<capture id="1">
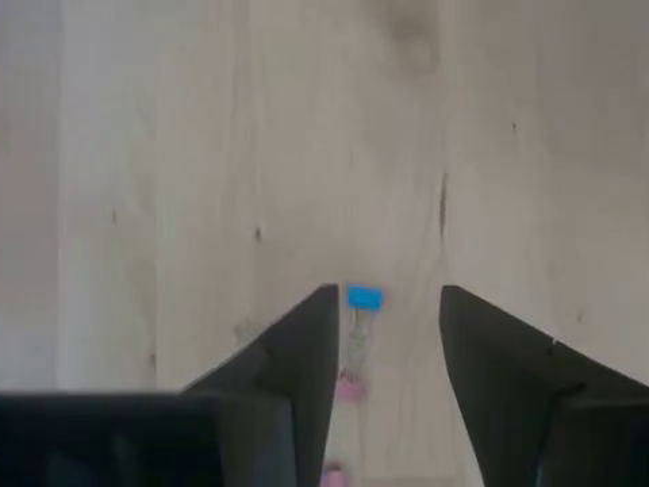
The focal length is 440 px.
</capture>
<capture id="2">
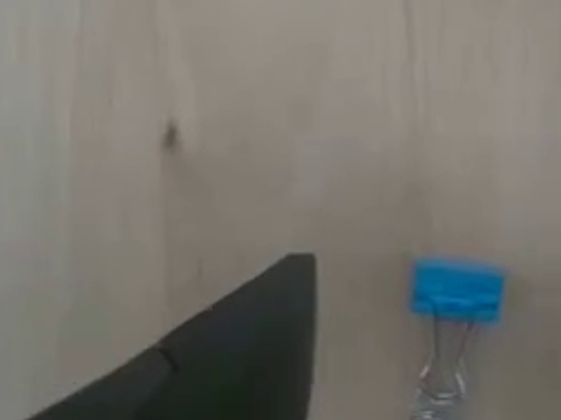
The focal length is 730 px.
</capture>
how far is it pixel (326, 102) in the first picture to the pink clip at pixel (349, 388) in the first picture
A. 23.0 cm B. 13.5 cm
B
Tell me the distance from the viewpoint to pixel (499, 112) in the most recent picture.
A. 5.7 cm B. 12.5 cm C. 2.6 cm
B
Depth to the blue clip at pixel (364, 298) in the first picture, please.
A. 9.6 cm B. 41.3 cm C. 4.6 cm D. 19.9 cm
D
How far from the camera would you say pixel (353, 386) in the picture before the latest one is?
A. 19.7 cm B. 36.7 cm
A
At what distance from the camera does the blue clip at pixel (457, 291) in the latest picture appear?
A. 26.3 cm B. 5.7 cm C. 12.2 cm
C
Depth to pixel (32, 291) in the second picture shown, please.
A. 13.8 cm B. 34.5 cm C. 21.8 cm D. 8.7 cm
A
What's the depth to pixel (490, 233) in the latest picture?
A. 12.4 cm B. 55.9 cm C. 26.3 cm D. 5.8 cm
A
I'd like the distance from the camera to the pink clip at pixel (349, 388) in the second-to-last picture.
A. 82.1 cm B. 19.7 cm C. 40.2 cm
B
